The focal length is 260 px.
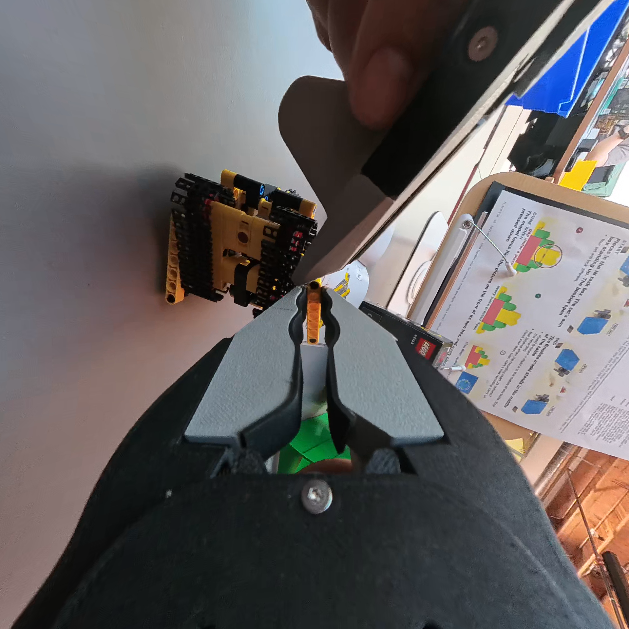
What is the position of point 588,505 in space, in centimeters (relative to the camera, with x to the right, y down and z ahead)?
(462.2, 322.4, 445.1)

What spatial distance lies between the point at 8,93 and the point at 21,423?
15.5cm

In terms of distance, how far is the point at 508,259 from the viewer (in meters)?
0.34

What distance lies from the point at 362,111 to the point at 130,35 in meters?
0.11

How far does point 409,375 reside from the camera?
8.1 centimetres

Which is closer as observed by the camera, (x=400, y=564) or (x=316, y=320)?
(x=400, y=564)

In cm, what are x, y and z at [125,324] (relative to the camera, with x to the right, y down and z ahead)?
(-11.5, 0.6, 16.1)

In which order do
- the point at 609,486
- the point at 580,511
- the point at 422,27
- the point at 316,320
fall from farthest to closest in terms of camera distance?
the point at 580,511 → the point at 609,486 → the point at 316,320 → the point at 422,27

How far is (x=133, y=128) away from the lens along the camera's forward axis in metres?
0.12

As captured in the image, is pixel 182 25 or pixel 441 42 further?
pixel 182 25

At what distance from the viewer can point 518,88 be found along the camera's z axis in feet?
0.32

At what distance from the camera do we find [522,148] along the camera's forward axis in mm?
1623

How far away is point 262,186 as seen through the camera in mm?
145

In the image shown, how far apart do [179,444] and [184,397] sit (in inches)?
0.55

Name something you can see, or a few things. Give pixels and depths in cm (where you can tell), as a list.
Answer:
- beam (313, 316)
- blue bin (578, 68)
- clipboard sheet (544, 306): 34.7 cm
- model (238, 238): 13.8 cm

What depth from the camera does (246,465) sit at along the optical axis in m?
0.06

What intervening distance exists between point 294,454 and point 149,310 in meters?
0.24

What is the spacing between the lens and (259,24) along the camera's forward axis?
14.3 centimetres
